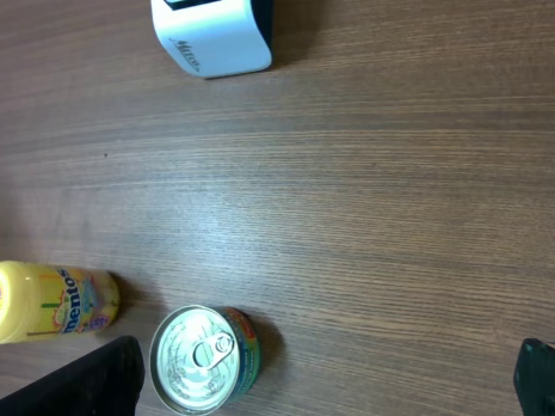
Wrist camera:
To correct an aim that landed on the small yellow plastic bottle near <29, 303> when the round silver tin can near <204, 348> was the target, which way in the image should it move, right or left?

right

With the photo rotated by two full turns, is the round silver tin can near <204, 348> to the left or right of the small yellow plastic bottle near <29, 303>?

right

